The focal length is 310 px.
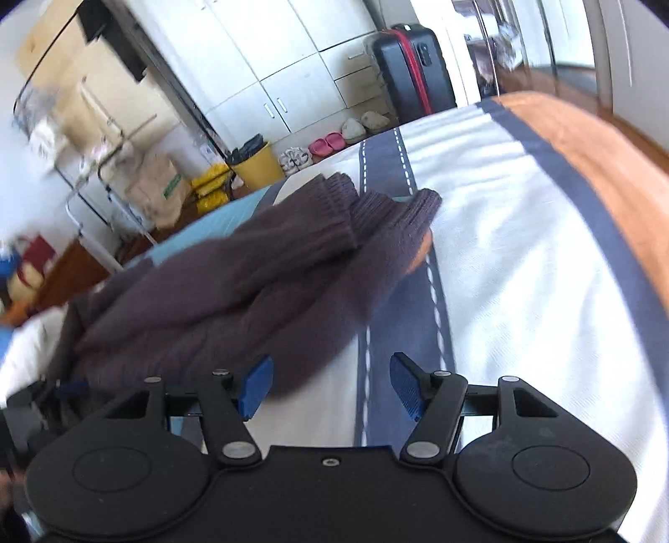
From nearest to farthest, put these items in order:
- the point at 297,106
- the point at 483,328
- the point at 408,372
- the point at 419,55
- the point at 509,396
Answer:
the point at 509,396
the point at 408,372
the point at 483,328
the point at 419,55
the point at 297,106

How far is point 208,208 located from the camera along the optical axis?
166.2 cm

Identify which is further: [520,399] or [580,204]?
[580,204]

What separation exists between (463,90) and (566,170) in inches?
36.93

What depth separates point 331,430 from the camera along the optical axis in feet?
0.56

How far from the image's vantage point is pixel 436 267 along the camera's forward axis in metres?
0.22

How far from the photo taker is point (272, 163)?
4.554 feet

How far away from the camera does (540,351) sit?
0.15 metres

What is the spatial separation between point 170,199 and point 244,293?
1.47m

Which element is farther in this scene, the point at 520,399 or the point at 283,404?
the point at 283,404

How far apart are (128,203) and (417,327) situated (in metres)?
1.80

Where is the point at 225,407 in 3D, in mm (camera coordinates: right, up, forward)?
(-27, -29, 75)

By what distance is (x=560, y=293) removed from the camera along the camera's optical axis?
0.16 metres

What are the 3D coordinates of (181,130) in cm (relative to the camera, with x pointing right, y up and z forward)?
(-88.1, 96.2, 151.7)

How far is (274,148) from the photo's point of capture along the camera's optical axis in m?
1.64

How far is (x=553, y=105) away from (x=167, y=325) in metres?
0.56

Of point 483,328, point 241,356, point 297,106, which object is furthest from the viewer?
point 297,106

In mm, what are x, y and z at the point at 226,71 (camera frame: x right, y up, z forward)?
(-544, 1159, 1269)

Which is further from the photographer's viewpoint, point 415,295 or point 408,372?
point 415,295

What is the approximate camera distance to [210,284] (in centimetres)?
24.7

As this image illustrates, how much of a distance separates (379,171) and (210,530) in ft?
1.23

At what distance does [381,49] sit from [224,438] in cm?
104.3

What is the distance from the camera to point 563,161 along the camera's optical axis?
0.23 metres
